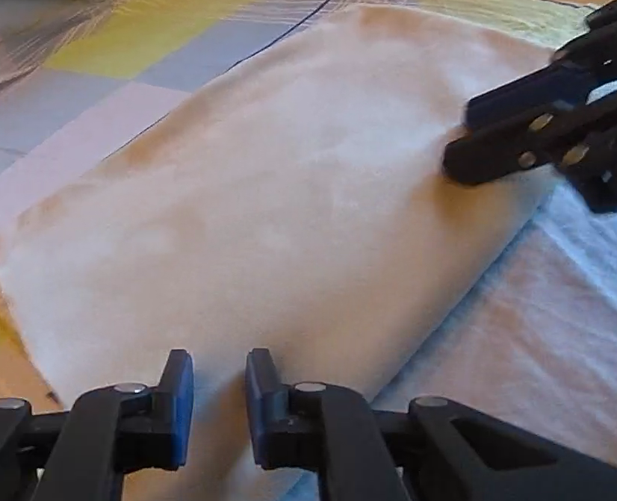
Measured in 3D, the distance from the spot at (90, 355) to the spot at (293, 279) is 0.071 meters.
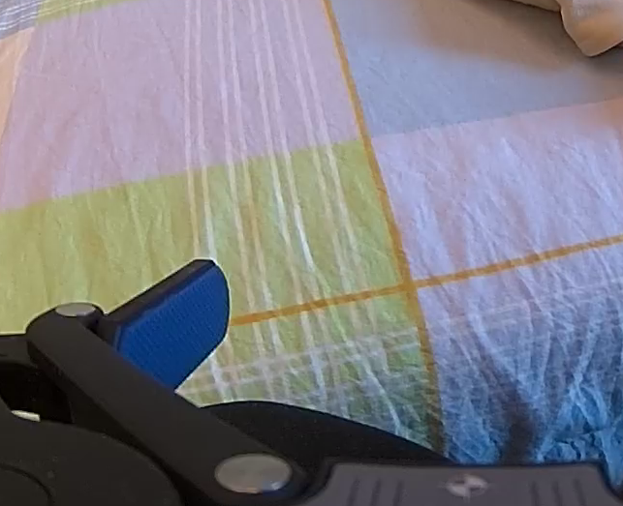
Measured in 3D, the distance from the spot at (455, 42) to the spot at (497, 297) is 0.135 meters.
